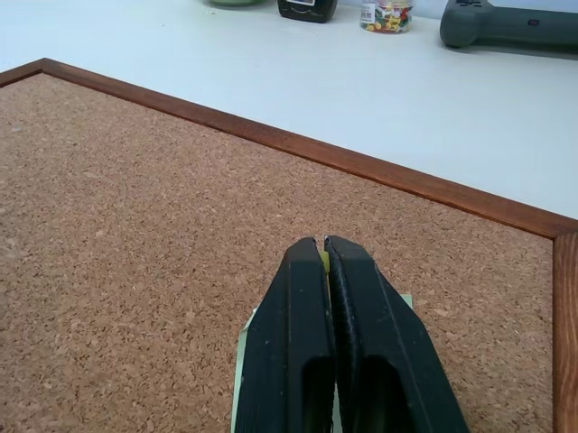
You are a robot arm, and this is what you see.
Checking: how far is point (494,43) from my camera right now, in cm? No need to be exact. about 37 cm
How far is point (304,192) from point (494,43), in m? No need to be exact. about 0.33 m
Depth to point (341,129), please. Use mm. about 242 mm
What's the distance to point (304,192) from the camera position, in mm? about 178 mm
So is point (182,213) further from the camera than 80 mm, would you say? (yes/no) yes
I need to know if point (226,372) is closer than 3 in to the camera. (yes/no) no
